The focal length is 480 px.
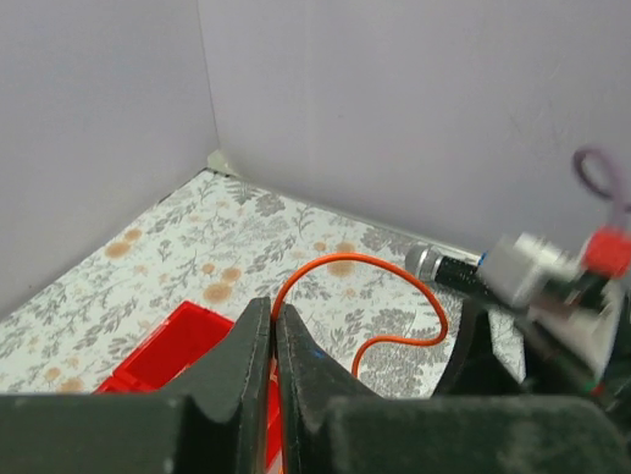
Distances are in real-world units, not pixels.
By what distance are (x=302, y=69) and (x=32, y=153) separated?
1.348 ft

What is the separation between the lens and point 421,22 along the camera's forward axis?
626 millimetres

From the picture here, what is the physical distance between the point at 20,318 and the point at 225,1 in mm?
573

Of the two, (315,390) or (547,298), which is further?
(547,298)

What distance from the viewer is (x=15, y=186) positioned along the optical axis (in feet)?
1.967

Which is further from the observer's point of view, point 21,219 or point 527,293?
point 21,219

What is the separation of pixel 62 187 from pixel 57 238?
0.256 feet

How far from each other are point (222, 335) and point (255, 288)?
0.481 ft

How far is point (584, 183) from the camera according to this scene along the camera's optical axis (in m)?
0.628

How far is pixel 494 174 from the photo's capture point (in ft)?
2.235

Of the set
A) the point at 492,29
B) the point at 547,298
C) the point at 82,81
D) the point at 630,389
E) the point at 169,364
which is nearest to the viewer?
the point at 547,298

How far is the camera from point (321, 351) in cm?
10.1

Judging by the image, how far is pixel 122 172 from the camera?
0.761 m

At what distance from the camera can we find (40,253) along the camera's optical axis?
66.5 cm

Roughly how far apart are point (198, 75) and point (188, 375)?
33.30 inches

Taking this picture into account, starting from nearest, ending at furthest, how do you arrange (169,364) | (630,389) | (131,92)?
1. (630,389)
2. (169,364)
3. (131,92)

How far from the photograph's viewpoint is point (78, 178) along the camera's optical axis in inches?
27.04

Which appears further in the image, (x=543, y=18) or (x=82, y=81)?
(x=82, y=81)

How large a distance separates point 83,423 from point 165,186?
0.875 metres

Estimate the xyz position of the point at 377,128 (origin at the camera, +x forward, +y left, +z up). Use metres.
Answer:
(0.738, -0.093, 0.162)

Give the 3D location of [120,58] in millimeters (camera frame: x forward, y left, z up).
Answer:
(687, 286, 262)

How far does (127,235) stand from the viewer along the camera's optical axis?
0.772m

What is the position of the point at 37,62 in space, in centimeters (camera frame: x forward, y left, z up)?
(57.8, 34.9, 21.9)
